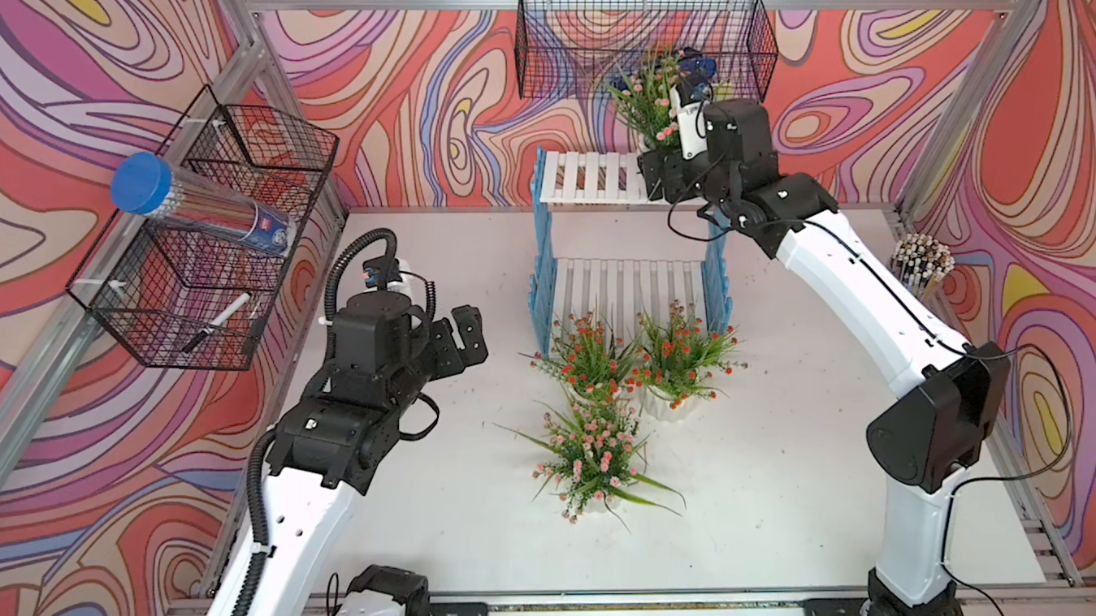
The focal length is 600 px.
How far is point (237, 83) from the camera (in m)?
0.873
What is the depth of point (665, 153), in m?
0.725
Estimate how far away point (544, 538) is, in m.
0.828
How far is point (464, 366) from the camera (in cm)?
64.9
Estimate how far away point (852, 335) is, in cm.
55.9
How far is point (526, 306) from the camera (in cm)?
88.9
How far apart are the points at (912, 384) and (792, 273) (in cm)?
14.9
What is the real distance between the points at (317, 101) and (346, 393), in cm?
72.4
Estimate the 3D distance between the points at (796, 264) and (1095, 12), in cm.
62.4
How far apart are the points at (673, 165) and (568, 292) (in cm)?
40.8
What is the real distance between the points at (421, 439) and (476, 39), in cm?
68.3
